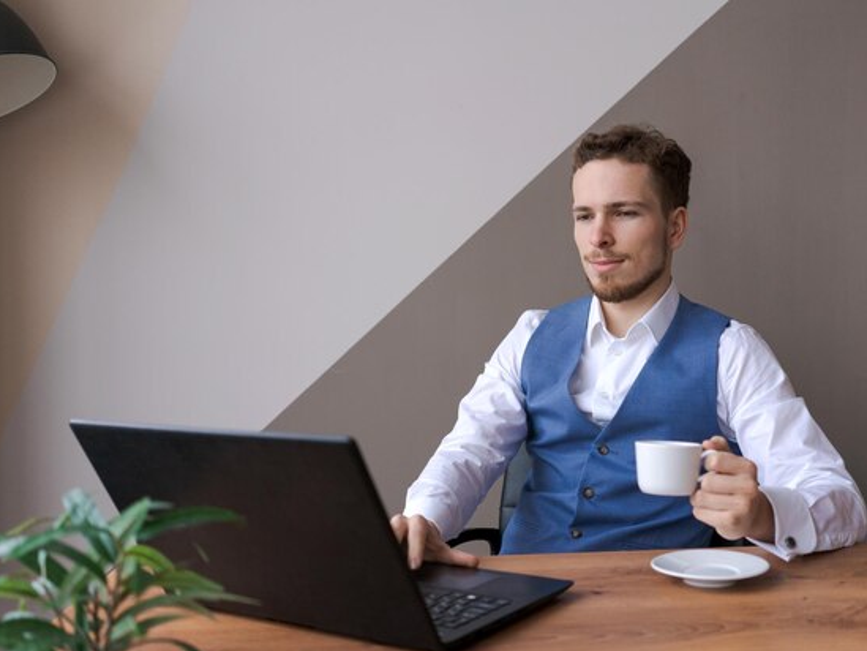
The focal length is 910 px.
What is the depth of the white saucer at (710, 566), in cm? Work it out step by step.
Endpoints: (650, 567), (770, 567)
Actual span ≈ 15.7 cm
Apparent span = 770 - 650 = 120 px
Depth = focal length × actual span / apparent span = 910 × 15.7 / 120 = 119.1 cm
